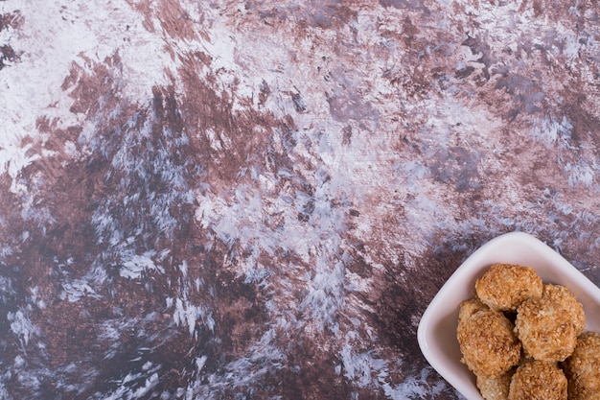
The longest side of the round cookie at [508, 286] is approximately 1.6 inches.
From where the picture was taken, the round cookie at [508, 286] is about 18.2 inches away.
